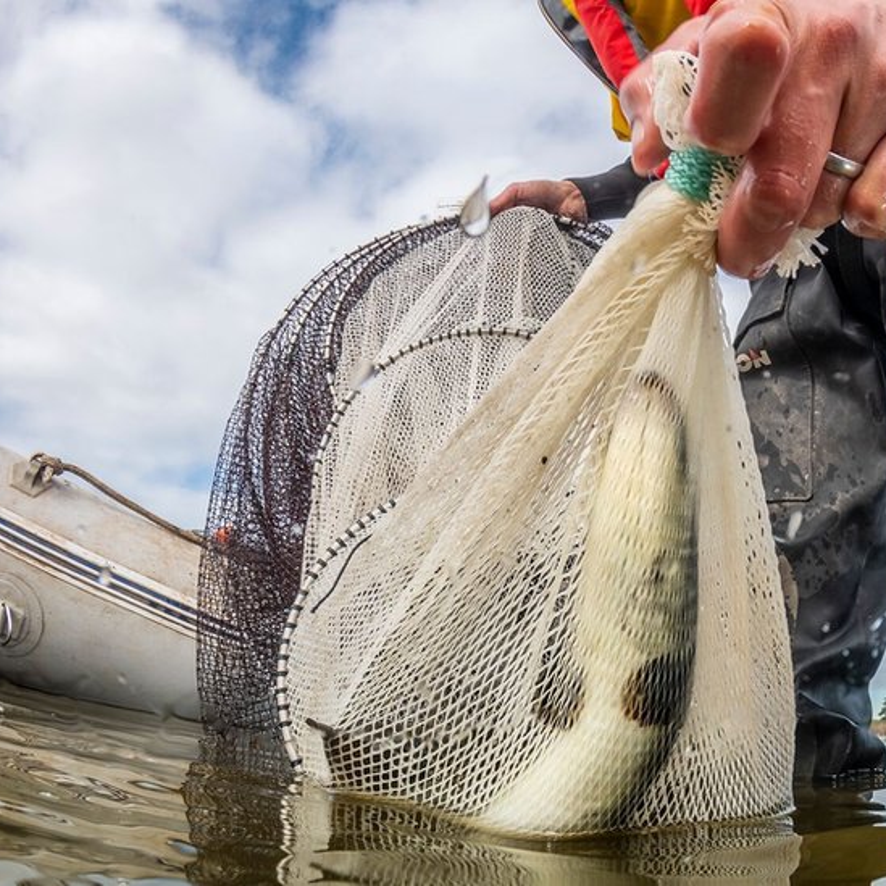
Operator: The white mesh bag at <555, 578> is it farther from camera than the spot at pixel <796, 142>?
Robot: yes
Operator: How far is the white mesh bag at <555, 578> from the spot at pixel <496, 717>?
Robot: Going straight from the white mesh bag at <555, 578> to the spot at pixel <496, 717> covers 96 millimeters.
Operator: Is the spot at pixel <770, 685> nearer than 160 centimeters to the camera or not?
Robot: yes
